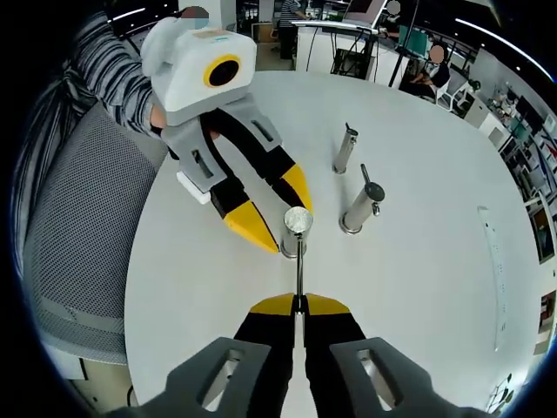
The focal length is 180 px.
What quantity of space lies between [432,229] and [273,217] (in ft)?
0.687

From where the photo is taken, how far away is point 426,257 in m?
0.176

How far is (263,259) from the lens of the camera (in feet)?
0.570

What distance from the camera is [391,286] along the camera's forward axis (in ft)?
0.531

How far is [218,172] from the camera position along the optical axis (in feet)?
0.403

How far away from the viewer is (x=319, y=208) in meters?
0.202

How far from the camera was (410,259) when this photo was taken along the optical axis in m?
0.176

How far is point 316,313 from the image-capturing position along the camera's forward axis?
83 millimetres

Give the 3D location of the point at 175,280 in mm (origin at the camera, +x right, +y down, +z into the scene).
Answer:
(-120, 71, 156)

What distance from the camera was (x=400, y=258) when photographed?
0.176 meters

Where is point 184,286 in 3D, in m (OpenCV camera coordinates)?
(-0.108, 0.075, 0.155)

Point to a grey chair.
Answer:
(78, 244)

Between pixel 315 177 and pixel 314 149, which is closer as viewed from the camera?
pixel 315 177

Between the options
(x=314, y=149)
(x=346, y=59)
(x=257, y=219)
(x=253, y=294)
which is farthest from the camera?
(x=346, y=59)

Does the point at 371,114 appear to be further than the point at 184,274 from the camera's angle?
Yes

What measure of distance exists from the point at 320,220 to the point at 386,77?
206.1 cm

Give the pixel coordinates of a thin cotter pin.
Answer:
(299, 270)

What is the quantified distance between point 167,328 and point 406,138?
466 mm

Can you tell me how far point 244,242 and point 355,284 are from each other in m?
0.119
